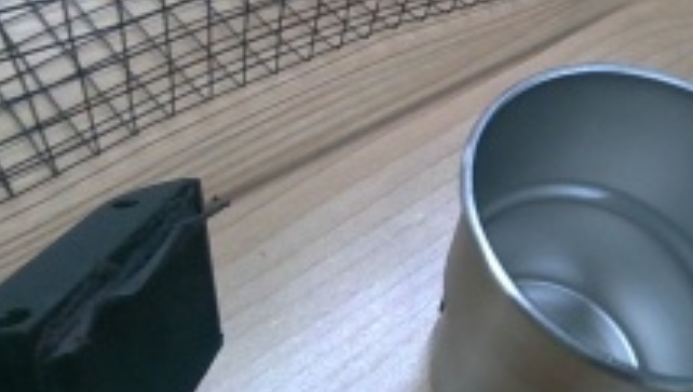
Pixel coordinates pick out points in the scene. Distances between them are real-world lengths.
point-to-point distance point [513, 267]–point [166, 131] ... 12 cm
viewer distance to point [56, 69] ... 26 cm
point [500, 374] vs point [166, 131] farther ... point [166, 131]
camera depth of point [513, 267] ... 20 cm
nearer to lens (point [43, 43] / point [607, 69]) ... point [607, 69]
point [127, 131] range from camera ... 24 cm
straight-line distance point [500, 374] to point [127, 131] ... 16 cm
